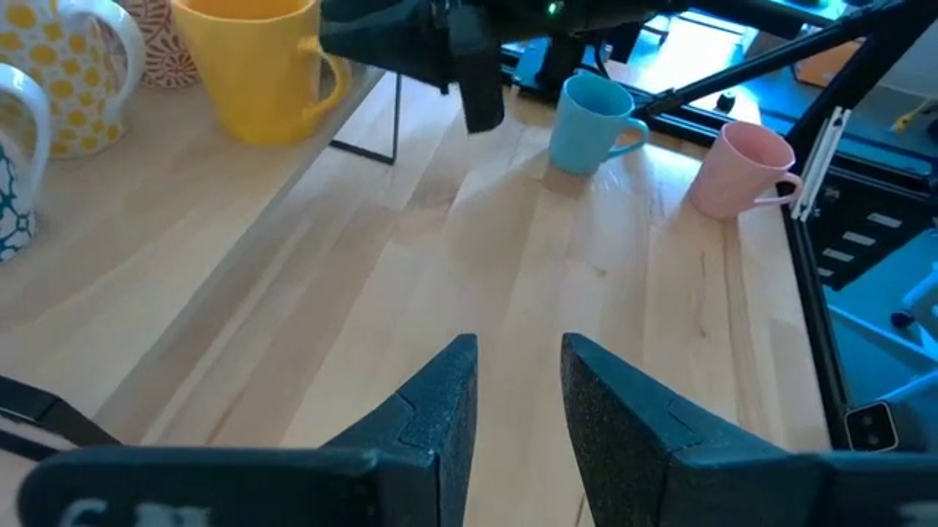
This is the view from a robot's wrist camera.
[request] If this image is rotated 90 degrees clockwise, would the patterned mug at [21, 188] end up above or below the gripper?
A: below
B: above
[reply] B
[request] Scanning the image from right to left, would you reach the patterned mug after or before the gripper?
A: before
B: after
[reply] B
